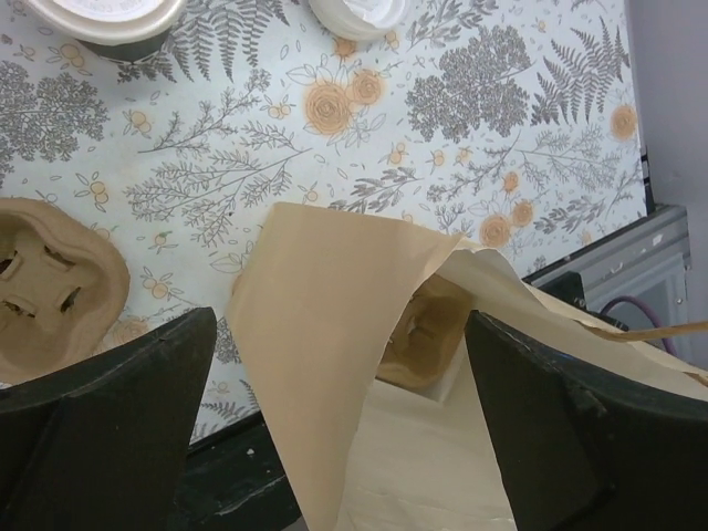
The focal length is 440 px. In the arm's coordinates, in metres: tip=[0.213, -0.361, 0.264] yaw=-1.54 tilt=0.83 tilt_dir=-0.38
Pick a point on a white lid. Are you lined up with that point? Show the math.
White lid: pixel (112, 22)
Going straight down, the gripper lands at: (230, 254)
Error right in the image: about -0.073 m
Error up in the image: about 0.130 m
Image right, in the arm's axes = (cos(yaw), sin(yaw)) = (cos(-1.54), sin(-1.54)) = (0.031, -1.000)
Image up, in the arm's axes = (-sin(yaw), cos(yaw)) = (1.000, 0.031)
Move = error right * image right + error up * image up = -0.073 * (0.031, -1.000) + 0.130 * (1.000, 0.031) = (0.128, 0.077) m
Goal = tip + move = (0.213, -0.361) + (0.128, 0.077) = (0.341, -0.284) m
Length of the move = sqrt(0.128^2 + 0.077^2) = 0.149 m
Lined up (within 0.02 m)? 0.149 >= 0.02, so no
